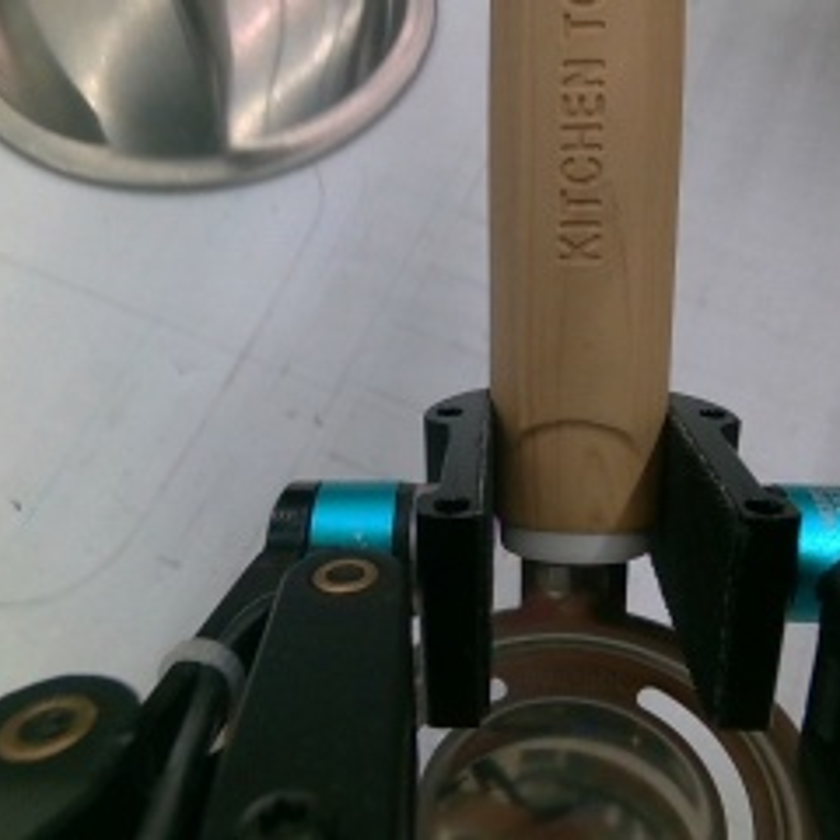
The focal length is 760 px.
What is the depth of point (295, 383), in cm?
19.0
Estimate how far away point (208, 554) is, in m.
0.172
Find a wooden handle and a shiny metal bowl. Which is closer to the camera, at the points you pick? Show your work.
Wooden handle: at (586, 54), depth ~ 8.7 cm
Shiny metal bowl: at (141, 92), depth ~ 21.6 cm
Depths: 8.7 < 21.6
Closer to the camera: wooden handle
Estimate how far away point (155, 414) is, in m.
0.184
